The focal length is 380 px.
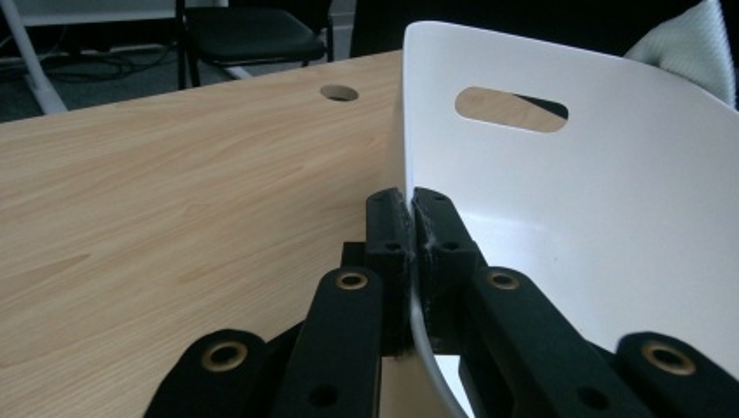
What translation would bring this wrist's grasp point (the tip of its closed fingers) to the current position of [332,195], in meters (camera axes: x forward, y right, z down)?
(0.214, -0.042, -0.019)

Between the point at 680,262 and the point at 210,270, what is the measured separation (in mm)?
287

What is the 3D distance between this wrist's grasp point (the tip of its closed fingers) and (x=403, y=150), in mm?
31

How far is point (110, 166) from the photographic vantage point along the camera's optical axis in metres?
0.31

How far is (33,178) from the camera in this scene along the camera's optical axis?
0.29 m

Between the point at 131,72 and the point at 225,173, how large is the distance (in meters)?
1.73

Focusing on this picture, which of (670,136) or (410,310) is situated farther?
(670,136)

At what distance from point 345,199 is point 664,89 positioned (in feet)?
0.77

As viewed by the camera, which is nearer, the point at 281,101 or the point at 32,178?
the point at 32,178

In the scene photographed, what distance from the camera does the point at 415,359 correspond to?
0.239ft

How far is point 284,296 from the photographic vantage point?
9.60 inches

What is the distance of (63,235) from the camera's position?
0.25 meters

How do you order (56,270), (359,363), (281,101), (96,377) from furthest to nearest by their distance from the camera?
(281,101)
(56,270)
(96,377)
(359,363)

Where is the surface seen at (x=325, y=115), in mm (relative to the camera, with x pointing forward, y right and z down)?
(434, -51, -108)

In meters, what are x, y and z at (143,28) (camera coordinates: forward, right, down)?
(1.751, -1.053, -0.846)

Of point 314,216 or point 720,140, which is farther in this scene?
point 314,216

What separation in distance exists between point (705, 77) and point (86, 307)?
391 millimetres

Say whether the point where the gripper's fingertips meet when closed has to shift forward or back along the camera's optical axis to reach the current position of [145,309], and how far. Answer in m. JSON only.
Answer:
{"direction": "forward", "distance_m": 0.109}

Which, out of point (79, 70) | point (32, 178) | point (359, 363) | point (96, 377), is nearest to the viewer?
point (359, 363)

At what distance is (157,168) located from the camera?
320mm

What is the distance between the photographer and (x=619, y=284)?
252 millimetres

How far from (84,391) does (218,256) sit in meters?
0.10

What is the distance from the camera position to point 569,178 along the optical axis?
28.5 cm

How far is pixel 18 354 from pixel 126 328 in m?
0.05

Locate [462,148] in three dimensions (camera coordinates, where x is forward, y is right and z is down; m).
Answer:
(0.278, 0.068, -0.045)

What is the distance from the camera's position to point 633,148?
0.828 feet

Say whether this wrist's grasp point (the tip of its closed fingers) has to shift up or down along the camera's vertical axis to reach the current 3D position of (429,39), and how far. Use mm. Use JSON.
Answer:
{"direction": "up", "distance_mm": 113}
